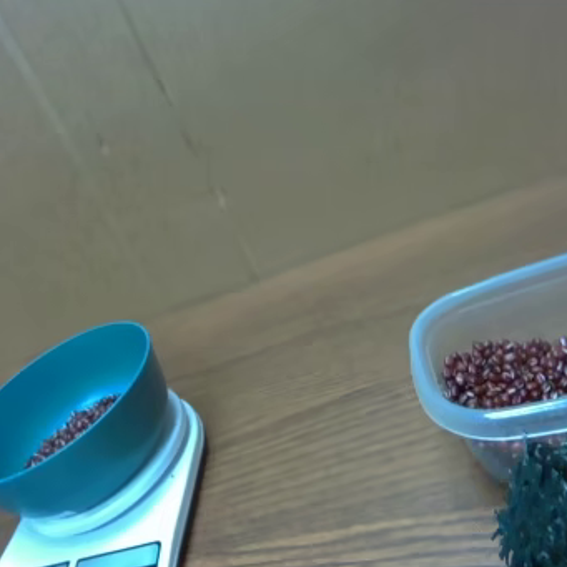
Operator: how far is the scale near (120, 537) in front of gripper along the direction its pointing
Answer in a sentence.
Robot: The forward offset of the scale near (120, 537) from the gripper's fingertips along the tool axis is 18.3 centimetres.
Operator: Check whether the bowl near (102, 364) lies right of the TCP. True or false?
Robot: false
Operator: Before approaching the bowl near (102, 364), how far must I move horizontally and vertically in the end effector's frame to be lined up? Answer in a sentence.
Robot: Aligning the claw with the bowl near (102, 364) in the gripper frame takes 13.9 centimetres left and 20.7 centimetres down.
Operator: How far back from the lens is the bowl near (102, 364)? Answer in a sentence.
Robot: The image puts the bowl near (102, 364) at a depth of 48.3 centimetres.
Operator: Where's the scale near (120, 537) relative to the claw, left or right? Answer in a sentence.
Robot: Relative to the end effector, the scale near (120, 537) falls on the left.
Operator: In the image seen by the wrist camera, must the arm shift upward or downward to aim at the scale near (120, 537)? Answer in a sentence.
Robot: The gripper, to aim squarely at the scale near (120, 537), must move in the image down.
